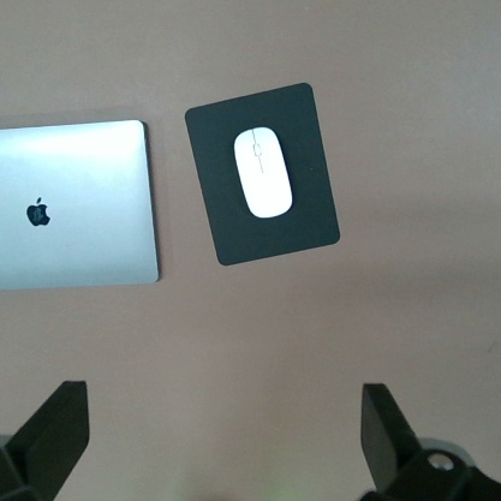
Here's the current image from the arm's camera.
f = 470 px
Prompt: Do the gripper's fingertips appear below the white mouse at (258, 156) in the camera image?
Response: yes

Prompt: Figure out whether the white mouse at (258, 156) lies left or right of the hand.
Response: right

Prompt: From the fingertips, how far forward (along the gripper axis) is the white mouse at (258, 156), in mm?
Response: 427

